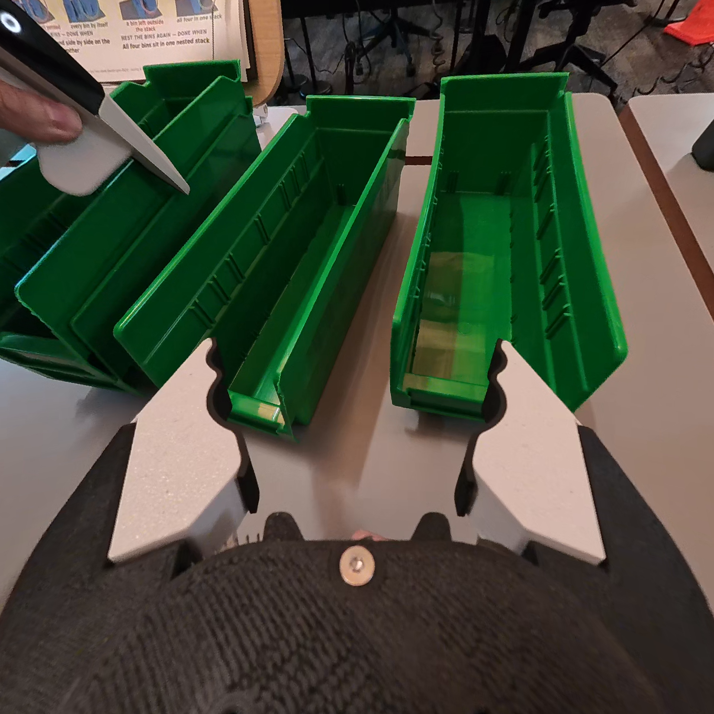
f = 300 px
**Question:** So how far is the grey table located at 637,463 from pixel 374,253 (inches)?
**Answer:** 10 inches

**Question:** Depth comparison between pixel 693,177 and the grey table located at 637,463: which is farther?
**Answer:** pixel 693,177

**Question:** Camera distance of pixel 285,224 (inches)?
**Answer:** 11 inches

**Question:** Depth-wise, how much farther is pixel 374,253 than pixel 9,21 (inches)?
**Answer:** 6 inches

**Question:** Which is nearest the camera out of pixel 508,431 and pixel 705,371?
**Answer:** pixel 508,431

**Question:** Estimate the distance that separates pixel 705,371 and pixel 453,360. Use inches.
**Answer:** 7 inches

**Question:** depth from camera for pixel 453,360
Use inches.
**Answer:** 10 inches

